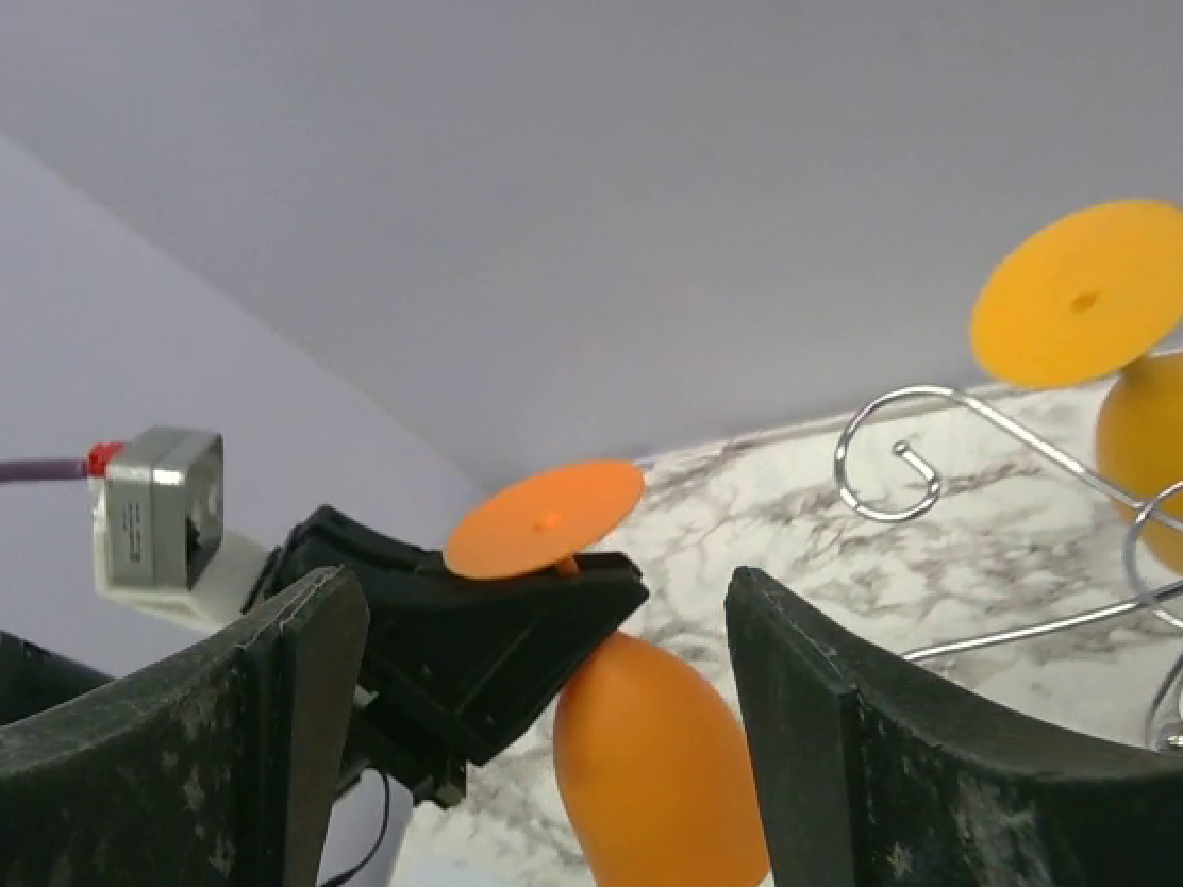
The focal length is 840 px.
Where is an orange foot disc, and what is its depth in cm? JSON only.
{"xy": [554, 513], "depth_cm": 29.5}
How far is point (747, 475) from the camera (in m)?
0.81
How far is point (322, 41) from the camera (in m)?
0.55
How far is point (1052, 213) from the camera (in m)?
0.55
